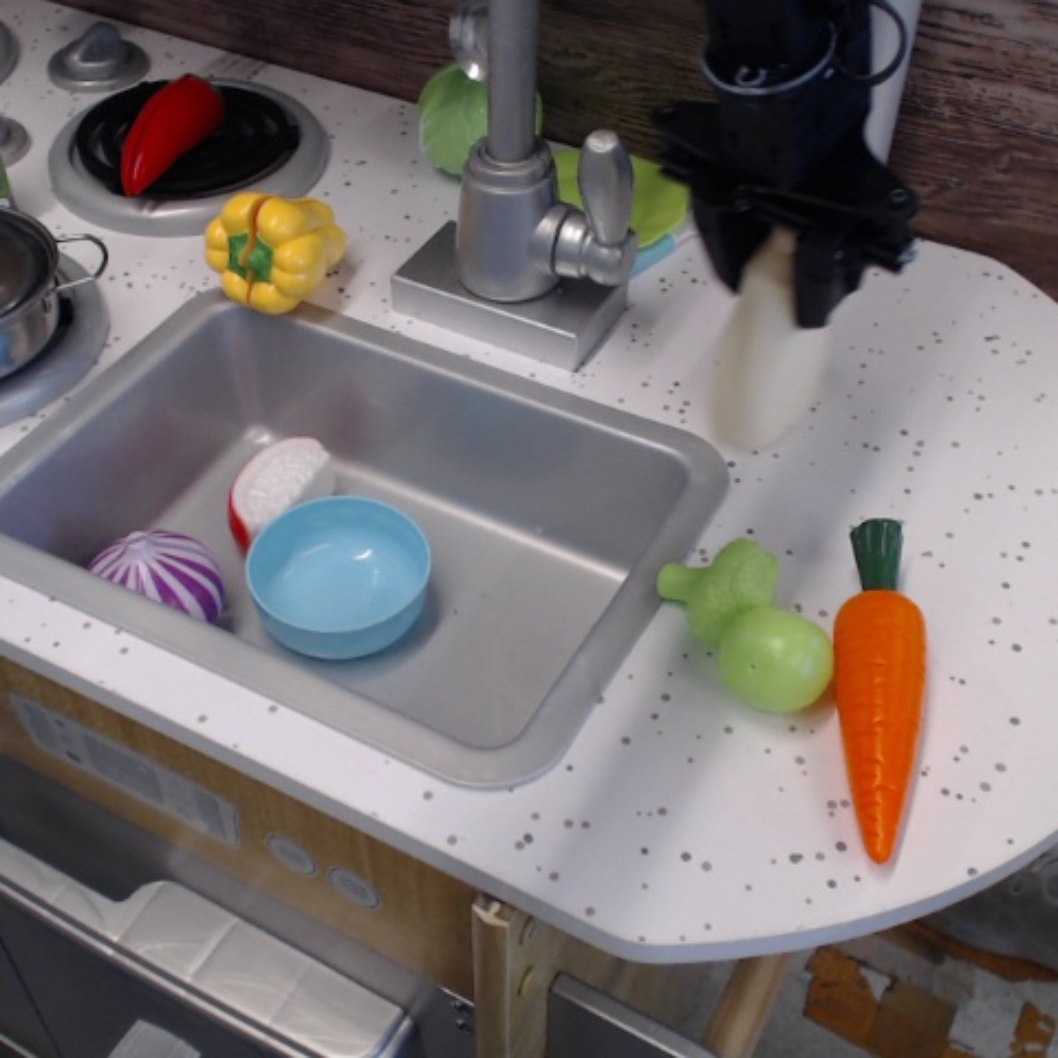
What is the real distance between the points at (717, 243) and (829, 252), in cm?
5.2
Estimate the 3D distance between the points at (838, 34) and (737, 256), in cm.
10.3
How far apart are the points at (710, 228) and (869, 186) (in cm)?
6.5
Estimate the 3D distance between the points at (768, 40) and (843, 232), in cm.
7.4
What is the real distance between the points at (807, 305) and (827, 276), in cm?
2.2
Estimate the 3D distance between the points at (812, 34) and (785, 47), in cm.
1.1
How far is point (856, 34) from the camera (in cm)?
41.5
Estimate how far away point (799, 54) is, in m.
0.393
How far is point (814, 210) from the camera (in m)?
0.452
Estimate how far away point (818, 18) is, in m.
0.392
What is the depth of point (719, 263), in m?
0.492
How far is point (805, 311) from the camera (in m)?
0.478
